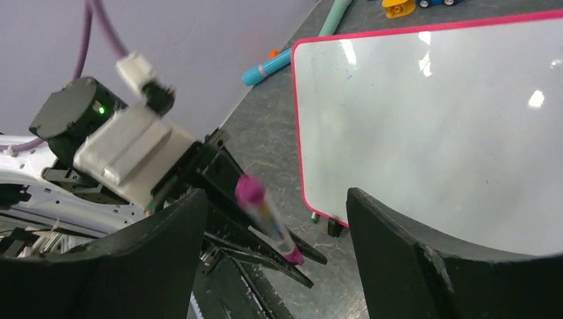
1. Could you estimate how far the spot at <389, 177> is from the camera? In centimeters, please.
36.6 cm
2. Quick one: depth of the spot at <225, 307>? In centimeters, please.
53.8 cm
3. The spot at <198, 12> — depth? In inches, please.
29.1 in
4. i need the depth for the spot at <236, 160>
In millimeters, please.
726 mm
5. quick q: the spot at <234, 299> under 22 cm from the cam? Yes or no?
no
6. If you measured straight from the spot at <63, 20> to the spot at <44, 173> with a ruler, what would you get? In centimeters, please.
50.3 cm
